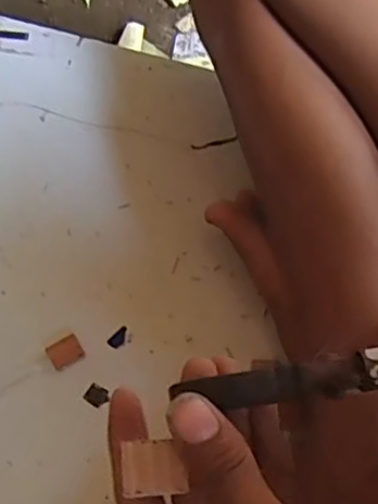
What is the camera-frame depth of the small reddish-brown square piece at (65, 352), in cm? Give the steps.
Opposite edges: (49, 361), (80, 343)
Physical span across the view ≈ 2.6 cm
Span in pixels = √((80 - 49)² + (361 - 343)²) = 36 px
Focal length ≈ 660 px
Depth = focal length · physical span / span in pixels = 660 · 2.6 / 36 = 47.7 cm
